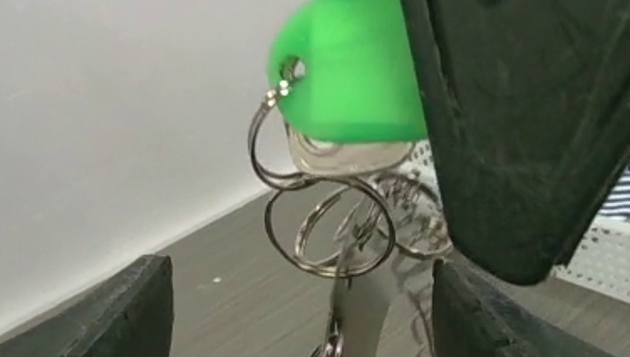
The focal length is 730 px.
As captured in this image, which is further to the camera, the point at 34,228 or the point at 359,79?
the point at 34,228

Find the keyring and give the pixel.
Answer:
[327,223]

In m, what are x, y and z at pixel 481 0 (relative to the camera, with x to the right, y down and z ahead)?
(0.020, -0.022, 0.088)

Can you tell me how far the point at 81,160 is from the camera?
77.9 centimetres

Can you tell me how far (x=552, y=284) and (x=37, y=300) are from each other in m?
0.534

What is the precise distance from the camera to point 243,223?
0.847 m

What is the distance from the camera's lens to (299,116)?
104 millimetres

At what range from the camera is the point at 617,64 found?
0.270ft

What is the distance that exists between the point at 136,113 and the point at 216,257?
183 millimetres

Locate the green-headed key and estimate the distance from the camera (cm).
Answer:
(342, 66), 10.1 cm

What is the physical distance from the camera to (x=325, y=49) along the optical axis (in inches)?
4.02

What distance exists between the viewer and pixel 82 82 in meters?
0.758

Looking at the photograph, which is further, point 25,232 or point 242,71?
point 242,71

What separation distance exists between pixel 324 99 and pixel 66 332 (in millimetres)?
49

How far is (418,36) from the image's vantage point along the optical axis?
9.1 centimetres

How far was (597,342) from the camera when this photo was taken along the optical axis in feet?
1.931

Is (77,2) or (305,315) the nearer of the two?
(305,315)

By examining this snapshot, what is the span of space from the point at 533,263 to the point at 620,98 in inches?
0.88

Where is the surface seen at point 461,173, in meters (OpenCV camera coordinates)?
(0.019, -0.001, 0.092)
